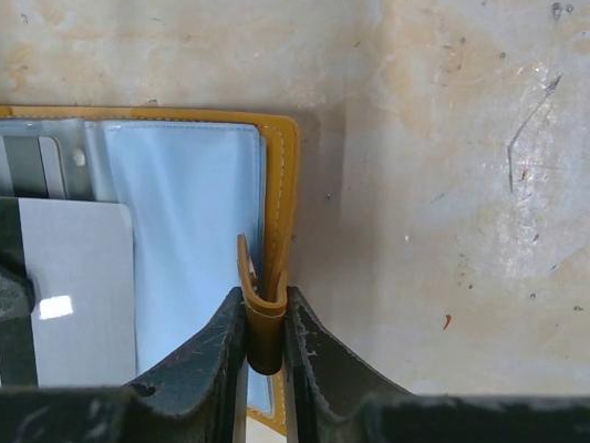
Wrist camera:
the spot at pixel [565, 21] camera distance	120 mm
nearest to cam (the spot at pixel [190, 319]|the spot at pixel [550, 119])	the spot at pixel [550, 119]
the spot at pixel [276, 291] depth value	131 mm
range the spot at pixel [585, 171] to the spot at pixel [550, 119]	17 mm
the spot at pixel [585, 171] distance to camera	129 mm
